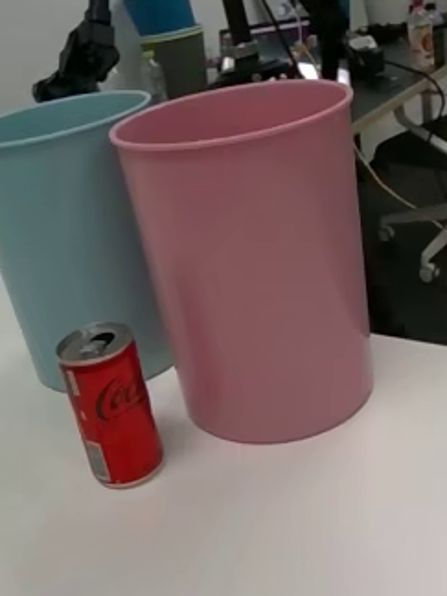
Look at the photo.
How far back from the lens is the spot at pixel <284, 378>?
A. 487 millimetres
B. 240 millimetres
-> A
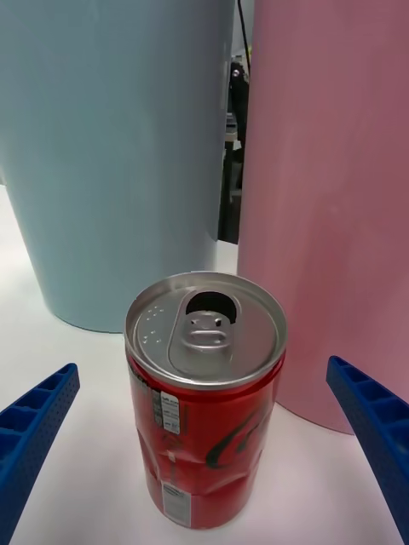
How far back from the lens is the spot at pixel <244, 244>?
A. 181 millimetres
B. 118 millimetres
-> A
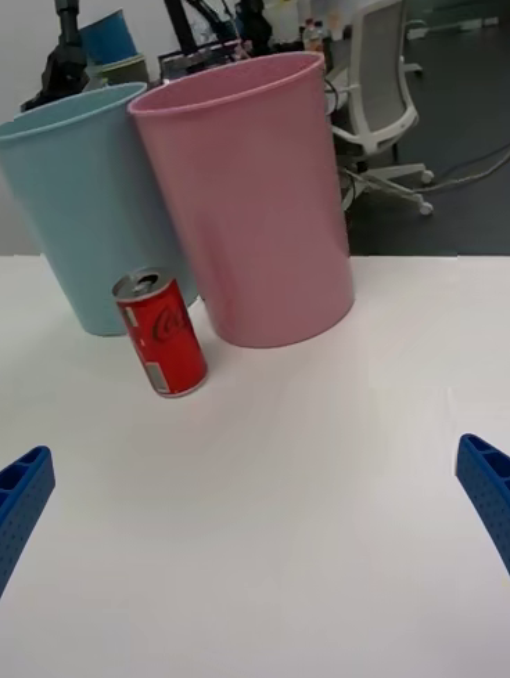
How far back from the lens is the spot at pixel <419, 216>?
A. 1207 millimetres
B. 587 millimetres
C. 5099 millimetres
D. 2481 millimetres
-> D
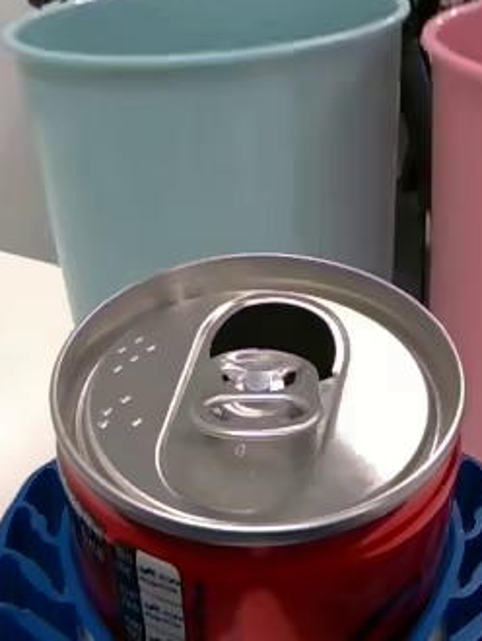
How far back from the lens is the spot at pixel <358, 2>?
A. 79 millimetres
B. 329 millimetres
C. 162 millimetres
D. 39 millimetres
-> B
